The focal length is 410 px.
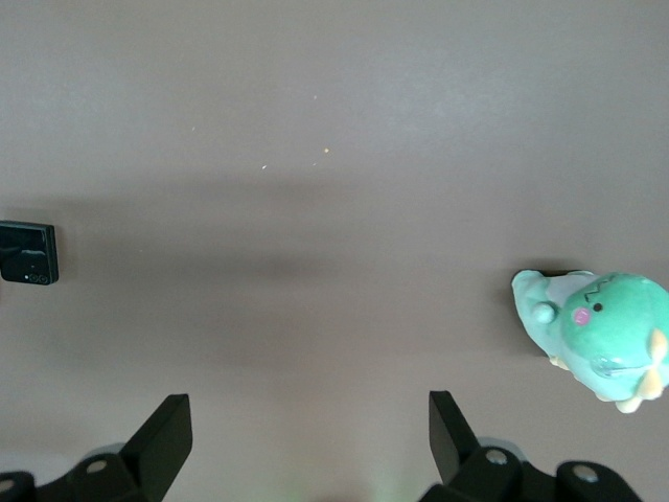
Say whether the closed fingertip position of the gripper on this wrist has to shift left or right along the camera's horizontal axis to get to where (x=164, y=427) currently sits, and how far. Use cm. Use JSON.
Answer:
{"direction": "left", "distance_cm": 4.4}

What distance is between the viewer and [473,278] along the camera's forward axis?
53.1 cm

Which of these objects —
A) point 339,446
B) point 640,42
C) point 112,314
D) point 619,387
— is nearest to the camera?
point 619,387

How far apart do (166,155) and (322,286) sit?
26.1 cm

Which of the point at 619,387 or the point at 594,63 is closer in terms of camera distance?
the point at 619,387

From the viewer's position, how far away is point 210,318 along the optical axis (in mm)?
569

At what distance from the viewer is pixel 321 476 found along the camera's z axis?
63.2cm

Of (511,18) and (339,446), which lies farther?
(339,446)

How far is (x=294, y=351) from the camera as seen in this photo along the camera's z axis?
575mm

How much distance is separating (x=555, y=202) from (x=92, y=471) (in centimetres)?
53.2

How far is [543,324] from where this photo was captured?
0.452m

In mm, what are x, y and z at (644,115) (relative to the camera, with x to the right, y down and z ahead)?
(358, -160, 466)

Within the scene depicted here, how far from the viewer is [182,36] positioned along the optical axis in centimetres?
47.2

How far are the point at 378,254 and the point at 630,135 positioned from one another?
0.329 meters

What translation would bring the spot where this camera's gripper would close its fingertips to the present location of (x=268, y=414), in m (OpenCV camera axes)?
(-0.093, 0.184, 0.443)

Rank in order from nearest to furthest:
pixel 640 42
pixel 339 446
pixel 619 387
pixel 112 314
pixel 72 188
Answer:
pixel 619 387 < pixel 640 42 < pixel 72 188 < pixel 112 314 < pixel 339 446

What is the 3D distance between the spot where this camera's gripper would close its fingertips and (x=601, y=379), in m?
0.347

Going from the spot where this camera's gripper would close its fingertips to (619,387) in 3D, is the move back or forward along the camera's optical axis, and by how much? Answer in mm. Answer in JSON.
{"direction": "forward", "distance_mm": 213}

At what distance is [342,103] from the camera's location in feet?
1.581

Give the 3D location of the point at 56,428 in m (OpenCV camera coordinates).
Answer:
(-0.446, 0.279, 0.637)

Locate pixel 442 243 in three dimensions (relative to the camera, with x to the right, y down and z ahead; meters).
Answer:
(0.136, -0.012, 0.521)

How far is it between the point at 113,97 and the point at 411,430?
60.7 centimetres

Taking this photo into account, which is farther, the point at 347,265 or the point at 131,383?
the point at 131,383

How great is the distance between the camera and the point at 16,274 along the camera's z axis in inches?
21.70

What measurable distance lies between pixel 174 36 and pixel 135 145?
14.1cm

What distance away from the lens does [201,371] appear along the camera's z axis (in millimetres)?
593

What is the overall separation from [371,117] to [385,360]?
1.071 ft
